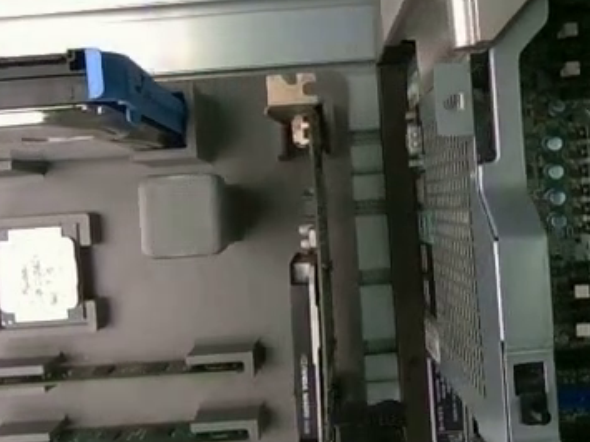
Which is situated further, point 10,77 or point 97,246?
point 97,246

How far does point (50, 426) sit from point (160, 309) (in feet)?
0.280

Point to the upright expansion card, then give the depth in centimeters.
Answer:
(309, 301), 29.1 centimeters

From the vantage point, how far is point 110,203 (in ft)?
1.199

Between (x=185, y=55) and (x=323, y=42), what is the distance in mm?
78

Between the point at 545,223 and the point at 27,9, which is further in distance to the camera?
the point at 27,9

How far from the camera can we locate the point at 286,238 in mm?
363

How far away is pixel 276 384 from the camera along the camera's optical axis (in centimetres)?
36.4

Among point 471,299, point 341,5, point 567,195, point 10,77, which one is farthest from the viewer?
point 341,5

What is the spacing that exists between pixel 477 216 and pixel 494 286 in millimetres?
26

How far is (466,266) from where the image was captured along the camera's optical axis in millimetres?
243

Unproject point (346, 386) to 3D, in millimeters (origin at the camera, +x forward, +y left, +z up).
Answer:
(367, -29, -93)

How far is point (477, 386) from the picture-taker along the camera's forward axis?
23.8cm

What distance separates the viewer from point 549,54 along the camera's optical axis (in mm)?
339

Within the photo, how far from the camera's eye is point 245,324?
36.4 centimetres

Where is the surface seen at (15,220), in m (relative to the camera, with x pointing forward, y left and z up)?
(0.357, 0.149, 0.001)

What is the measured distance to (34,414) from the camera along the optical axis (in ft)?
1.218

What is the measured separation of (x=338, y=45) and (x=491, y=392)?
221mm
